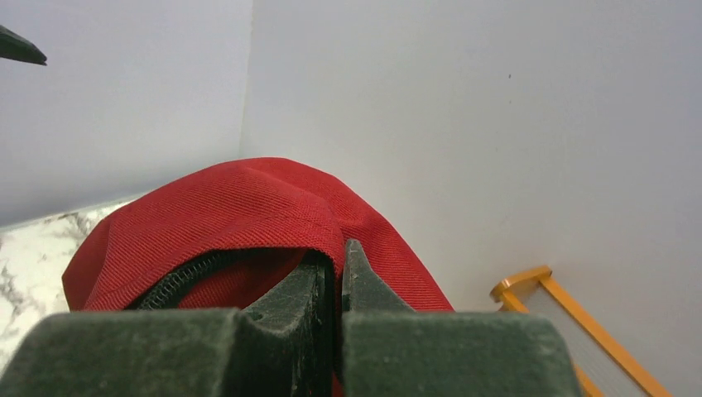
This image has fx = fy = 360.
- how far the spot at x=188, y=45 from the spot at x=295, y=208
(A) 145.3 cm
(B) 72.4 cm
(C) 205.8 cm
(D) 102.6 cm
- (B)
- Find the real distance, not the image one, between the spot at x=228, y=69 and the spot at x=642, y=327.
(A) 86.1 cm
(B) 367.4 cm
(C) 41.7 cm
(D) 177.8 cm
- (A)
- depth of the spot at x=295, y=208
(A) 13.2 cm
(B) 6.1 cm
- (A)
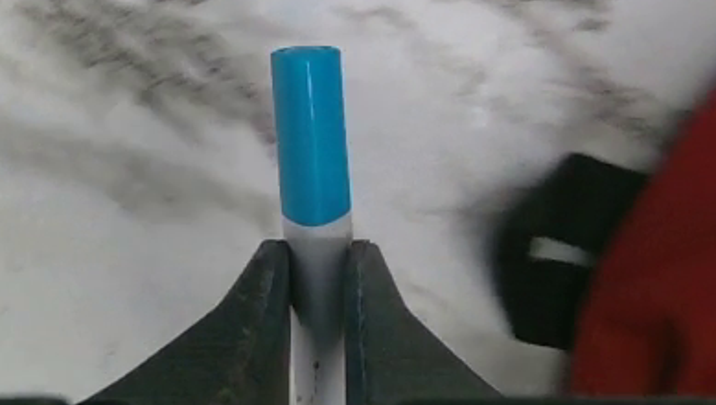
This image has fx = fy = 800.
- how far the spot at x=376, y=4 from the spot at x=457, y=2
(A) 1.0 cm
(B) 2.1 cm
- (B)
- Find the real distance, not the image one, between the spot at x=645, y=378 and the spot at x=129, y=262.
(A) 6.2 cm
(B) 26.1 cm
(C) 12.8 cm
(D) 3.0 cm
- (C)
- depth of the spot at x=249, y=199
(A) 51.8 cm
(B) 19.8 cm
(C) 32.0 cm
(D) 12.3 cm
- (B)
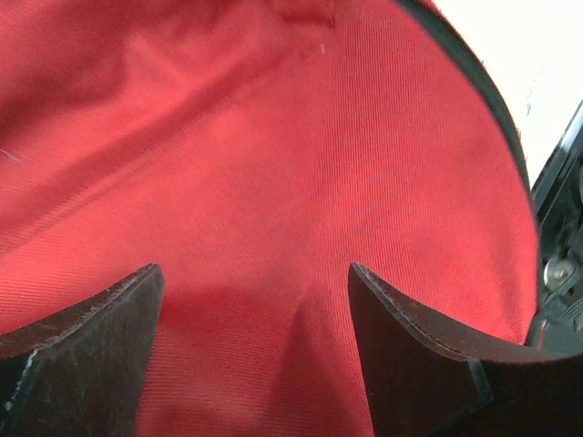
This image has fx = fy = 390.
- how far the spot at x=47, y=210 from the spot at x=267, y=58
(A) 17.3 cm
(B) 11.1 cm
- (B)
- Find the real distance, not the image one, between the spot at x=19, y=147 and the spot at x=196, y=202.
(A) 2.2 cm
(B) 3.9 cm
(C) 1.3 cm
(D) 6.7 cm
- (D)
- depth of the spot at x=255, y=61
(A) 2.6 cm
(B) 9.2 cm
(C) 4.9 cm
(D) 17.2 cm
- (D)
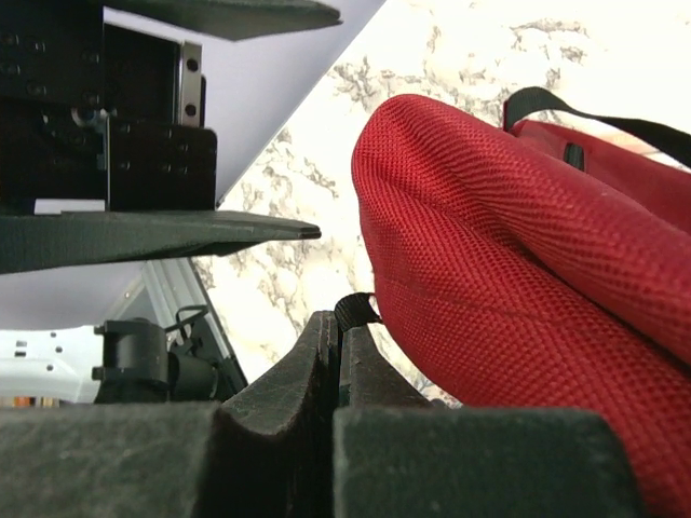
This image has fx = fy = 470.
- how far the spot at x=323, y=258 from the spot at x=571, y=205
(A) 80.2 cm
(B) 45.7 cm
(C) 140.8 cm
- (B)
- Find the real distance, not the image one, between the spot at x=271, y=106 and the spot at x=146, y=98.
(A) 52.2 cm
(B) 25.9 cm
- (A)
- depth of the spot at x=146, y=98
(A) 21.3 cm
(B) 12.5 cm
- (A)
